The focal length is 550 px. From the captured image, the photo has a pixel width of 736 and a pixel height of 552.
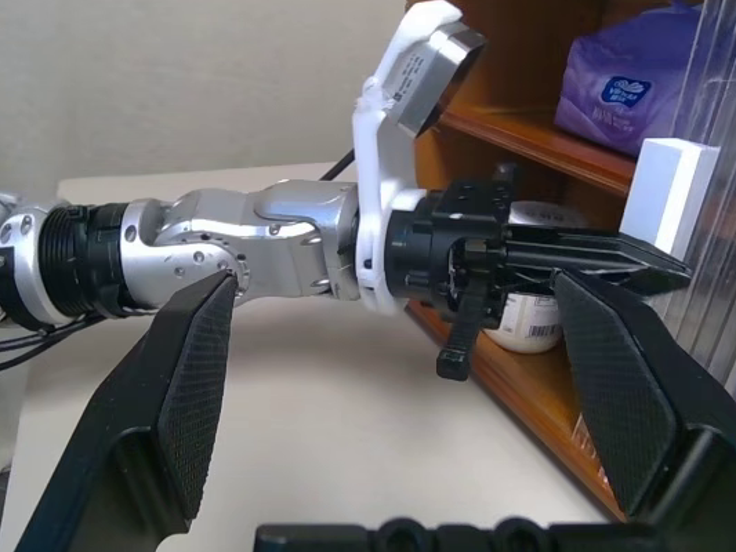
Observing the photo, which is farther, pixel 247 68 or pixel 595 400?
pixel 247 68

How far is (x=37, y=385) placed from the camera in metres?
0.358

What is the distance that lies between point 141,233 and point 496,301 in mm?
167

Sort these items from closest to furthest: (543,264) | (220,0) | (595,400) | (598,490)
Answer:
(595,400)
(543,264)
(598,490)
(220,0)

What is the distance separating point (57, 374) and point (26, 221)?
151 mm

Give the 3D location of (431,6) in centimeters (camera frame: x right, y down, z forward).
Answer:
(2.3, -10.0, 19.7)

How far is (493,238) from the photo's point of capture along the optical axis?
0.215 meters

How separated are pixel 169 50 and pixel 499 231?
80.1 centimetres

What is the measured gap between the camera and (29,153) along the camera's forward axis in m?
0.841

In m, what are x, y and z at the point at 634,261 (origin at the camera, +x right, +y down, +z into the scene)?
(0.100, -0.006, 0.208)

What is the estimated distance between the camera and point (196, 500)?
8.0 centimetres

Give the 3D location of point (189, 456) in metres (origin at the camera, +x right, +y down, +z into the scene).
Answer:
(-0.025, 0.026, 0.078)

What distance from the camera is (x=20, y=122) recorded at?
2.685 ft

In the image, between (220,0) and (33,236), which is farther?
(220,0)

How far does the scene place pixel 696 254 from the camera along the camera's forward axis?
208mm

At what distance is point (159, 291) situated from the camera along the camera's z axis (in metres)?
0.267

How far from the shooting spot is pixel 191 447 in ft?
0.258

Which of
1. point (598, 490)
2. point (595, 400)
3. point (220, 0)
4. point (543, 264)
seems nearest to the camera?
point (595, 400)

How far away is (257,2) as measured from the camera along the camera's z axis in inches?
33.41

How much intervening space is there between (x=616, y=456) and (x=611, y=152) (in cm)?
23.5

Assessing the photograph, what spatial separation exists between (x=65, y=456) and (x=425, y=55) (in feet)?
0.578

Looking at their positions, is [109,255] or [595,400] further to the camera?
[109,255]

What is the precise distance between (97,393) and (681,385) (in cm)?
7.8
